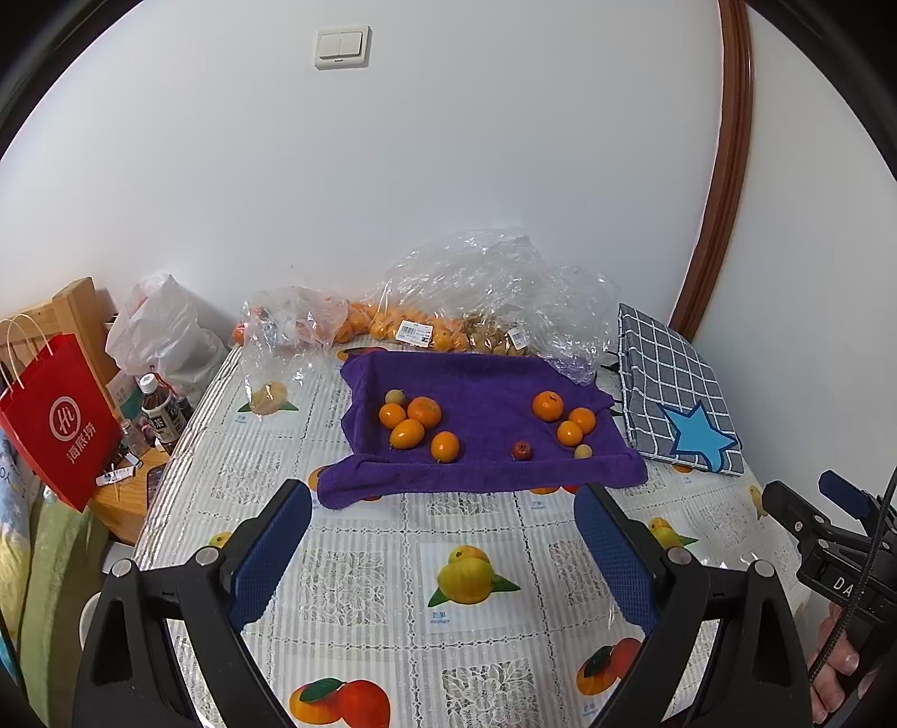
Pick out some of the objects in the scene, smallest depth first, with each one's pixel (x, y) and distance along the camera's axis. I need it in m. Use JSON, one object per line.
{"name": "orange fruit", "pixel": [444, 446], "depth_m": 0.382}
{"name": "orange fruit", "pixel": [409, 433], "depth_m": 0.392}
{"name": "red fruit", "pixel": [521, 450], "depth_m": 0.397}
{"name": "orange fruit", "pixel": [390, 415], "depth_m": 0.410}
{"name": "plastic bottle", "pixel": [166, 420], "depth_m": 0.415}
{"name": "orange fruit", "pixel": [425, 410], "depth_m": 0.416}
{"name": "orange fruit", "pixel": [569, 433], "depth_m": 0.420}
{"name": "orange fruit", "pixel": [585, 418], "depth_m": 0.440}
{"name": "white plastic bag", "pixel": [158, 329], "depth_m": 0.440}
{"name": "blue star", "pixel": [695, 434], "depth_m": 0.444}
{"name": "orange fruit", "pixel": [548, 406], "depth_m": 0.448}
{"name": "clear plastic bag", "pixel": [287, 332], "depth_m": 0.479}
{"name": "purple towel", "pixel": [485, 400], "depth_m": 0.486}
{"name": "gray checkered cloth", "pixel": [658, 367], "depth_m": 0.536}
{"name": "clear plastic bag", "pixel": [493, 292], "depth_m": 0.578}

